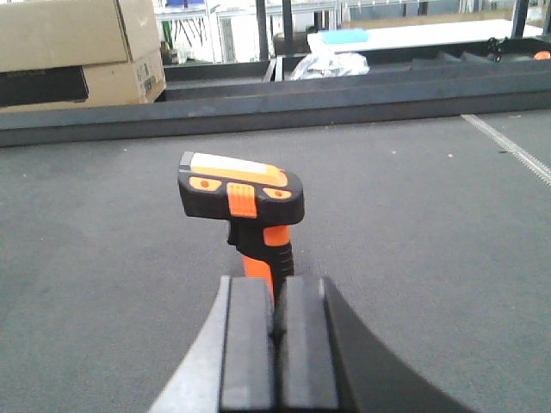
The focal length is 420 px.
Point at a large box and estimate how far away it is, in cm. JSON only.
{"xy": [134, 82], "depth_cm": 95.4}
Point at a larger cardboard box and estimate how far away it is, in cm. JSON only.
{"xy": [45, 33], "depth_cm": 88.8}
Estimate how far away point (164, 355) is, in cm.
40.6
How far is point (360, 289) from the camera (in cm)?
46.2
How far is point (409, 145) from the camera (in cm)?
79.4
